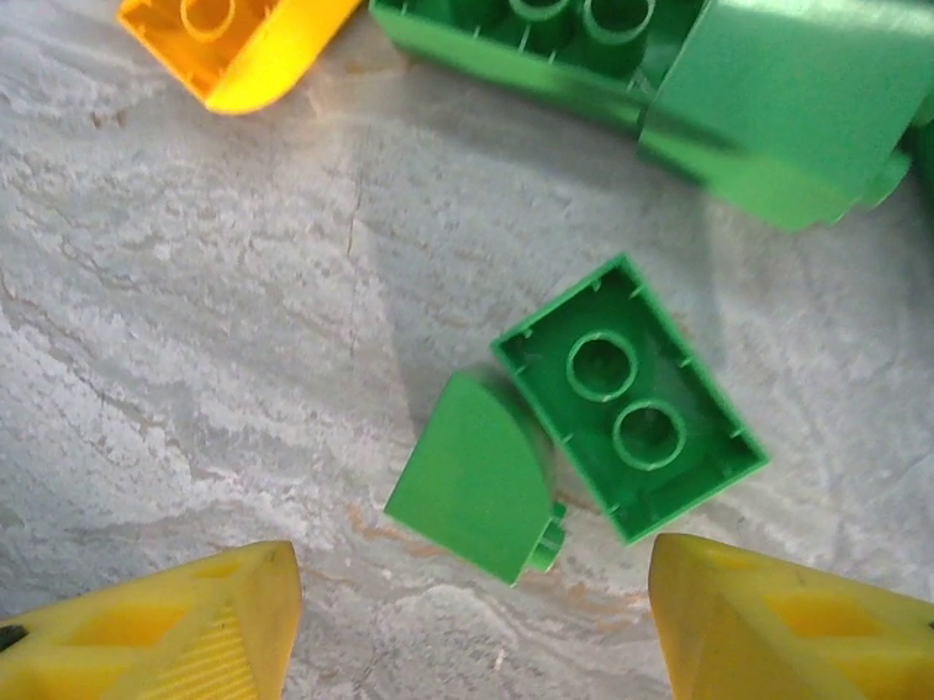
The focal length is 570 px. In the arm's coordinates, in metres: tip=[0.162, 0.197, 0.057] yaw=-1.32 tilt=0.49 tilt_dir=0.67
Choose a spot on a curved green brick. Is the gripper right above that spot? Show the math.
Curved green brick: at (475, 474)
Where the gripper would land: (489, 540)
Error right in the picture ≈ -0.002 m
Error up in the picture ≈ 0.012 m
Picture right, in the arm's axes = (cos(yaw), sin(yaw)) = (cos(-1.32), sin(-1.32)) = (0.248, -0.969)
Picture up, in the arm's axes = (-sin(yaw), cos(yaw)) = (0.969, 0.248)
Move = error right × picture right + error up × picture up = -0.002 × (0.248, -0.969) + 0.012 × (0.969, 0.248) = (0.011, 0.005) m
New position = tip + move = (0.162, 0.197) + (0.011, 0.005) = (0.173, 0.202) m
Length of the move = √(0.011² + 0.005²) = 0.012 m
Lined up (within 0.02 m)? 0.012 < 0.02, so yes
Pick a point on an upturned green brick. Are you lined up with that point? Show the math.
Upturned green brick: at (631, 393)
Where the gripper would land: (489, 540)
Error right in the picture ≈ 0.026 m
Error up in the picture ≈ 0.026 m
Picture right, in the arm's axes = (cos(yaw), sin(yaw)) = (cos(-1.32), sin(-1.32)) = (0.248, -0.969)
Picture up, in the arm's axes = (-sin(yaw), cos(yaw)) = (0.969, 0.248)
Move = error right × picture right + error up × picture up = 0.026 × (0.248, -0.969) + 0.026 × (0.969, 0.248) = (0.032, -0.019) m
New position = tip + move = (0.162, 0.197) + (0.032, -0.019) = (0.194, 0.178) m
Length of the move = √(0.032² + (-0.019)²) = 0.037 m
Lined up (within 0.02 m)? 0.037 ≥ 0.02, so no
